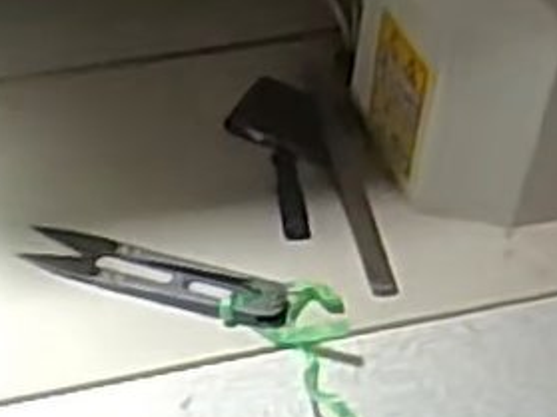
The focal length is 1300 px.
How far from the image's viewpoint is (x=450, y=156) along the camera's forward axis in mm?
481

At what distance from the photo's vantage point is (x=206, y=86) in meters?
0.553

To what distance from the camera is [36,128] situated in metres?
0.526

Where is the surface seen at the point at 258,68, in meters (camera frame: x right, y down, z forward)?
(-0.009, -0.060, 0.562)

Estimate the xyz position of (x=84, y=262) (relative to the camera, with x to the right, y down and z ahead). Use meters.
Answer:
(-0.070, 0.020, 0.468)

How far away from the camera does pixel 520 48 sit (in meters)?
0.444

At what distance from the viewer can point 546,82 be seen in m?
0.455

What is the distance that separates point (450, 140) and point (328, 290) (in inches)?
2.77

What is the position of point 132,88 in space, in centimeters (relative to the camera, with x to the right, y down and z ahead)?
(-6.2, -5.1, 55.2)

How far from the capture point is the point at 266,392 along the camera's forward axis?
43.0 centimetres

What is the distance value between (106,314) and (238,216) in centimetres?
6.9

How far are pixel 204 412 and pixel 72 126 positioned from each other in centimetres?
15.7

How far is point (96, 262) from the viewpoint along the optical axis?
46.8 centimetres

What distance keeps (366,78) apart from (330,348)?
0.410 feet

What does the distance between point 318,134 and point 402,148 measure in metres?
0.036

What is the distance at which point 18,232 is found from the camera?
0.478 meters

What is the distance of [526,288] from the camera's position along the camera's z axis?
1.553ft

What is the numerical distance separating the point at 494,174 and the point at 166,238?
12.2 centimetres
